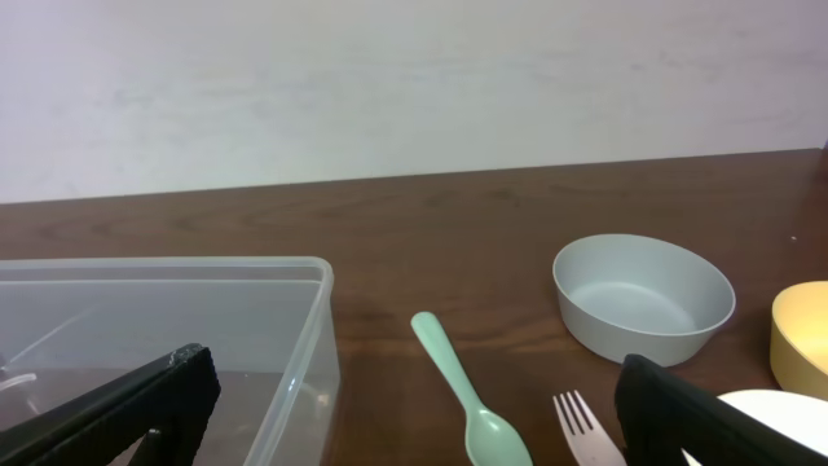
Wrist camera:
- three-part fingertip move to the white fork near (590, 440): Right by 107 millimeters, down by 146 millimeters, forward by 103 millimeters.
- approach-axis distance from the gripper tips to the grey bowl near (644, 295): 227 millimeters.
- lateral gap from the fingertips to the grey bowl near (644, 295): Right by 196 millimeters.
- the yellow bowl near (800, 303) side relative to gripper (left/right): Right.
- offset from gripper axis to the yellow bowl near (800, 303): Right by 272 millimeters, down by 96 millimeters.
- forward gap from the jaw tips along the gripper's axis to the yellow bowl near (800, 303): 174 millimeters.
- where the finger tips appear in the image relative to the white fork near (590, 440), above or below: Above.
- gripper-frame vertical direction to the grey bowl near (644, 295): Down.
